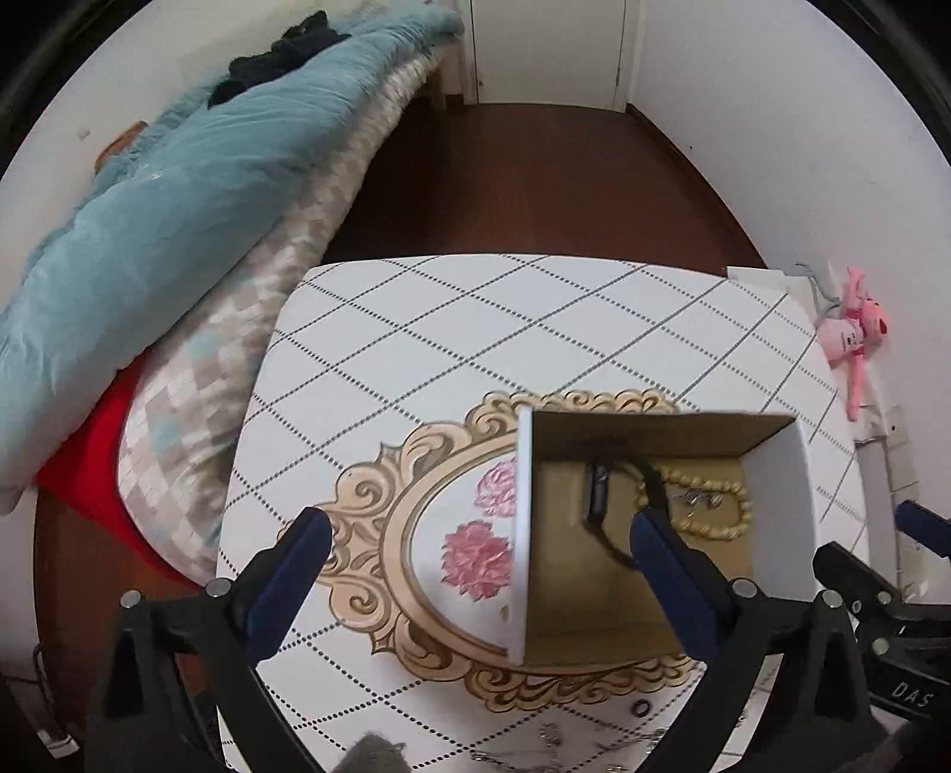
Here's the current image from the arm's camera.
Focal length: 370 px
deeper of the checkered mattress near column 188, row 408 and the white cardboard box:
checkered mattress
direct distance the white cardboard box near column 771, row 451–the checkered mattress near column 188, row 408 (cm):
45
